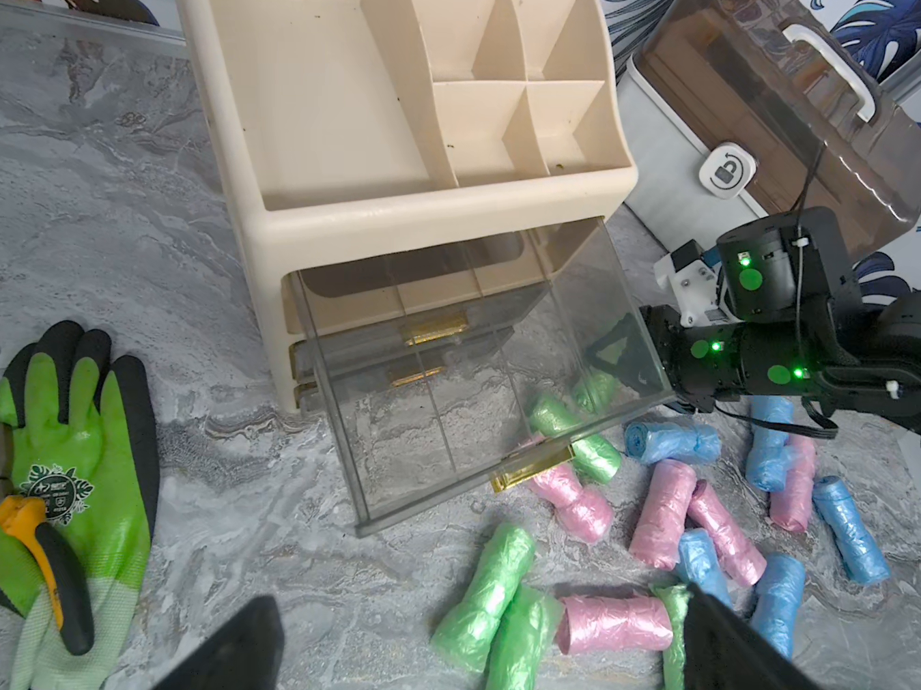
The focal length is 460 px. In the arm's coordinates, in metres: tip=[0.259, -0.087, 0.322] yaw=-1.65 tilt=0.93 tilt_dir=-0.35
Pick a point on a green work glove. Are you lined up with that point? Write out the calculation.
Green work glove: pixel (71, 404)
Spot straight below the gripper: (353, 591)
Offset right in the image ≈ -0.212 m
Offset up in the image ≈ 0.117 m
Image right, in the arm's axes = (cos(yaw), sin(yaw)) = (cos(-1.65), sin(-1.65)) = (-0.079, -0.997)
Image up, in the arm's axes = (-sin(yaw), cos(yaw)) = (0.997, -0.079)
Move = offset right × image right + offset up × image up = -0.212 × (-0.079, -0.997) + 0.117 × (0.997, -0.079) = (0.133, 0.202) m
Goal = tip + move = (0.259, -0.087) + (0.133, 0.202) = (0.392, 0.115) m
Distance to move = √(0.133² + 0.202²) = 0.242 m
Lined up (within 0.02 m)? 0.242 ≥ 0.02, so no
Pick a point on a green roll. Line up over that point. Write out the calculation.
Green roll: pixel (467, 628)
Spot straight below the gripper: (353, 591)
Offset right in the image ≈ 0.087 m
Offset up in the image ≈ -0.025 m
Image right, in the arm's axes = (cos(yaw), sin(yaw)) = (cos(-1.65), sin(-1.65)) = (-0.079, -0.997)
Image up, in the arm's axes = (-sin(yaw), cos(yaw)) = (0.997, -0.079)
Move = offset right × image right + offset up × image up = 0.087 × (-0.079, -0.997) + (-0.025) × (0.997, -0.079) = (-0.032, -0.085) m
Goal = tip + move = (0.259, -0.087) + (-0.032, -0.085) = (0.227, -0.172) m
Distance to move = √((-0.032)² + (-0.085)²) = 0.091 m
Lined up already (within 0.02 m)? 0.091 ≥ 0.02, so no
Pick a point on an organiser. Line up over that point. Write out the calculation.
Organiser: pixel (412, 114)
Spot straight below the gripper: (353, 591)
Offset right in the image ≈ -0.015 m (as if seen from straight overhead; perspective puts the point's pixel right of the landing spot)
Offset up in the image ≈ 0.213 m
Image right, in the arm's axes = (cos(yaw), sin(yaw)) = (cos(-1.65), sin(-1.65)) = (-0.079, -0.997)
Image up, in the arm's axes = (-sin(yaw), cos(yaw)) = (0.997, -0.079)
Move = offset right × image right + offset up × image up = -0.015 × (-0.079, -0.997) + 0.213 × (0.997, -0.079) = (0.214, -0.002) m
Goal = tip + move = (0.259, -0.087) + (0.214, -0.002) = (0.473, -0.089) m
Distance to move = √(0.214² + (-0.002)²) = 0.214 m
Lined up already (within 0.02 m)? 0.214 ≥ 0.02, so no
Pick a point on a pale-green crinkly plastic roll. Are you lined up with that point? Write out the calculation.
Pale-green crinkly plastic roll: pixel (599, 455)
Spot straight below the gripper: (353, 591)
Offset right in the image ≈ 0.218 m
Offset up in the image ≈ 0.112 m
Image right, in the arm's axes = (cos(yaw), sin(yaw)) = (cos(-1.65), sin(-1.65)) = (-0.079, -0.997)
Image up, in the arm's axes = (-sin(yaw), cos(yaw)) = (0.997, -0.079)
Move = offset right × image right + offset up × image up = 0.218 × (-0.079, -0.997) + 0.112 × (0.997, -0.079) = (0.094, -0.226) m
Goal = tip + move = (0.259, -0.087) + (0.094, -0.226) = (0.353, -0.313) m
Distance to move = √(0.094² + (-0.226)²) = 0.245 m
Lined up (within 0.02 m)? 0.245 ≥ 0.02, so no
